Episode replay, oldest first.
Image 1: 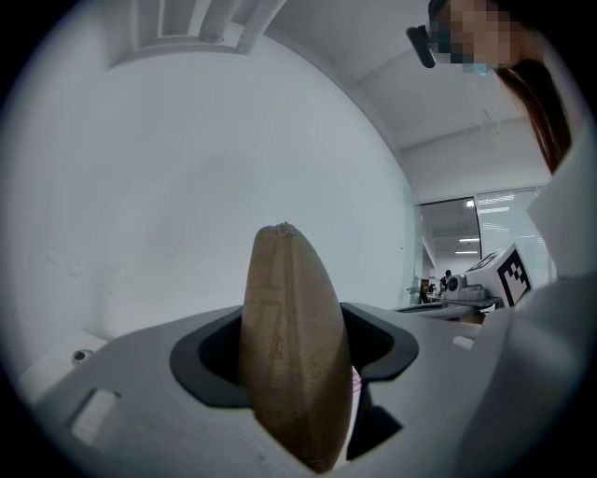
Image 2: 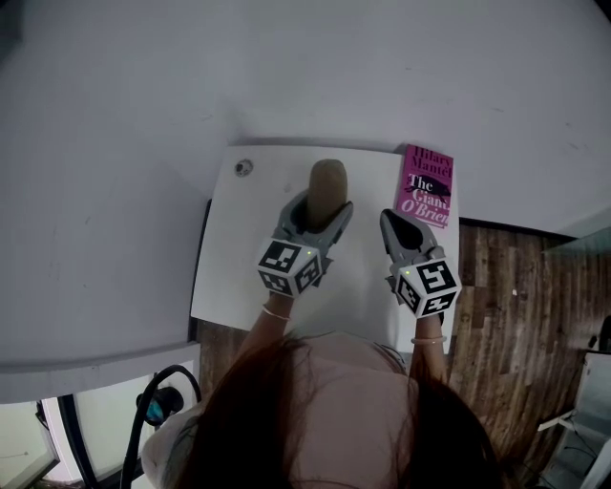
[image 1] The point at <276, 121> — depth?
489 millimetres.

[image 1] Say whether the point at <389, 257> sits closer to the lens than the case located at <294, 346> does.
No.

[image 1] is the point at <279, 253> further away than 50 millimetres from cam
Yes.

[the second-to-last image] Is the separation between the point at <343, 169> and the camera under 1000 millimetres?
Yes.

